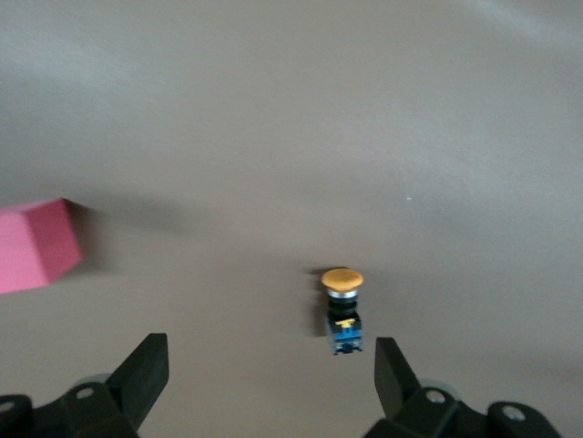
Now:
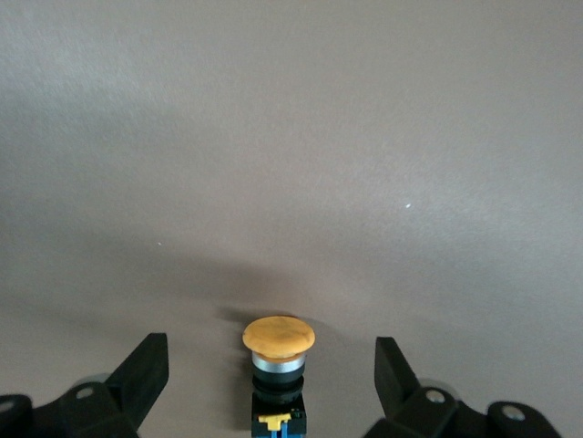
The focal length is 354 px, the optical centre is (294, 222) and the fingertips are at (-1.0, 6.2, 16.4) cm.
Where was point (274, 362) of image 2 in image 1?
[341, 292]
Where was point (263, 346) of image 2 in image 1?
[335, 284]
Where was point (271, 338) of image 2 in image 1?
[338, 280]
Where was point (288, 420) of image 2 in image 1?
[352, 322]
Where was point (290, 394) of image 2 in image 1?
[350, 309]
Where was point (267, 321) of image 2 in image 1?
[333, 272]
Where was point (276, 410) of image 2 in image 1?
[344, 318]
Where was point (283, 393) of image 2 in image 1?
[347, 309]
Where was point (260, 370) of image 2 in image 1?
[333, 297]
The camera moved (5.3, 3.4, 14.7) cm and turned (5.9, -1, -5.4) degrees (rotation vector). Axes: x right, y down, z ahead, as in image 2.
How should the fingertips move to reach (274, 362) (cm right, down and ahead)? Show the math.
Same point in image 1: (341, 292)
Lens distortion: small
With the camera's turn undone = (341, 292) rotated by (-5.9, 1, 5.4) degrees = (340, 336)
Parallax in x = 340 - 274 = 66 px
Pixels from centre = 340 - 294 = 46 px
Depth = (focal length * move right - pixels from centre * move ahead) / parallax = (354 * 5.3 - 46 * 14.7) / 66 = (1876.2 - 676.2) / 66 = 1200 / 66 = 18.2 cm
Right of the camera = (x - centre x) * depth / focal length = (274 - 294) * 18.2 / 354 = -1.0 cm
Down from the camera = (y - centre y) * depth / focal length = (362 - 222) * 18.2 / 354 = 7.2 cm
Offset = (right, down, depth) - fingertips = (-1.0, 7.2, 18.2) - (-1.0, 6.2, 16.4) = (0.0, 1.0, 1.8) cm
Between the fingers? no
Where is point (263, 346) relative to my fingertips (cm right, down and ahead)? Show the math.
Same point in image 1: (335, 284)
Lens distortion: small
With the camera's turn undone = (335, 284) rotated by (-5.9, 1, 5.4) degrees = (334, 327)
Parallax in x = 334 - 263 = 71 px
Pixels from centre = 334 - 294 = 40 px
Depth = (focal length * move right - pixels from centre * move ahead) / parallax = (354 * 5.3 - 40 * 14.7) / 71 = (1876.2 - 588) / 71 = 1288.2 / 71 = 18.1 cm
Right of the camera = (x - centre x) * depth / focal length = (263 - 294) * 18.1 / 354 = -1.6 cm
Down from the camera = (y - centre y) * depth / focal length = (346 - 222) * 18.1 / 354 = 6.3 cm
Offset = (right, down, depth) - fingertips = (-1.6, 6.3, 18.1) - (-1.0, 6.2, 16.4) = (-0.6, 0.1, 1.7) cm
Between the fingers? no
